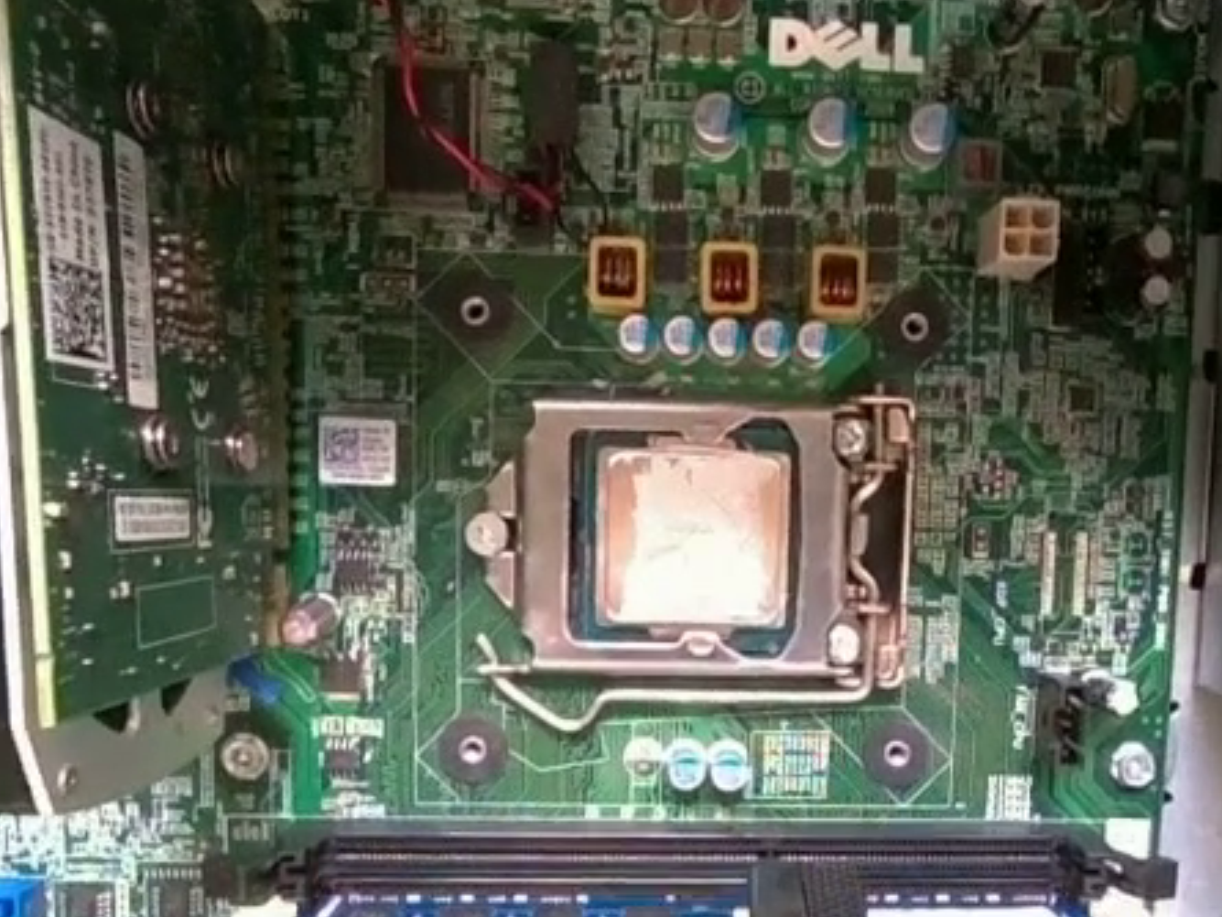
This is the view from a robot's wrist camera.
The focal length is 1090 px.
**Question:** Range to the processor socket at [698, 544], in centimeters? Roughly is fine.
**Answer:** 18 centimeters from the camera.

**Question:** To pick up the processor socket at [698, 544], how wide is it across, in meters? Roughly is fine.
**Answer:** Probably around 0.05 meters.

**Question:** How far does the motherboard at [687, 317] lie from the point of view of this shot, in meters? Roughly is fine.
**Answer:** 0.18 meters or so.

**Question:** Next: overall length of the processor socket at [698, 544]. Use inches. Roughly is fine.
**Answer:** 3 inches end to end.

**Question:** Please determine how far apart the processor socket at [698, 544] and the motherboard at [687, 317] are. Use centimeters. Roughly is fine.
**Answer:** My estimate is 4 centimeters.

